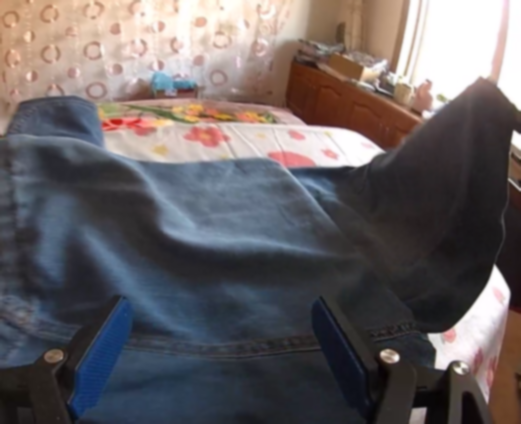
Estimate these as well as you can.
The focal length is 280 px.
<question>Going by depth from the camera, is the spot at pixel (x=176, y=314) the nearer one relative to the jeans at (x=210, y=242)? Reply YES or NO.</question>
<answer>YES</answer>
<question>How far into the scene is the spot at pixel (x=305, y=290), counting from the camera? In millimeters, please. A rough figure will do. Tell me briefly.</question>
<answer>It's roughly 184 mm from the lens.</answer>
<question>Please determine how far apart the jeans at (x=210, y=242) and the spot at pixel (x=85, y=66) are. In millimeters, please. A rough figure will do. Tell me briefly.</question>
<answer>Estimated: 1926 mm.</answer>
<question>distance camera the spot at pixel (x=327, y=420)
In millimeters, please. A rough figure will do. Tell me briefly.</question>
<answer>It's 113 mm away.</answer>
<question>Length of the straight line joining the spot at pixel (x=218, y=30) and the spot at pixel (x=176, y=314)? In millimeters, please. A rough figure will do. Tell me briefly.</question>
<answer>Estimated: 2034 mm.</answer>
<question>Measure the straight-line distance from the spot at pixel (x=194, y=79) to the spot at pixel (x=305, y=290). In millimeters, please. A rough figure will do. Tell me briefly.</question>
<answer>Estimated: 1982 mm.</answer>
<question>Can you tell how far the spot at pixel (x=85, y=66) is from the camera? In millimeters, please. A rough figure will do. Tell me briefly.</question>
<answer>It's roughly 1388 mm from the lens.</answer>
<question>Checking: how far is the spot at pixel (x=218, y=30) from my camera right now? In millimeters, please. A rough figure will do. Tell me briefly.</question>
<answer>Somewhere near 1647 mm.</answer>
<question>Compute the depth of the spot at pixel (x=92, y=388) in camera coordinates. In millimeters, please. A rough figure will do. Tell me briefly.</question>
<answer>Close to 59 mm.</answer>
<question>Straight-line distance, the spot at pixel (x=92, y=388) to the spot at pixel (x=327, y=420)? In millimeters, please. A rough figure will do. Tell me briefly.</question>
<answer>Around 119 mm.</answer>
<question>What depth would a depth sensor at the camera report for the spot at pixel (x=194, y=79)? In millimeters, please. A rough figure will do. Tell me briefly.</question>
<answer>About 1805 mm.</answer>
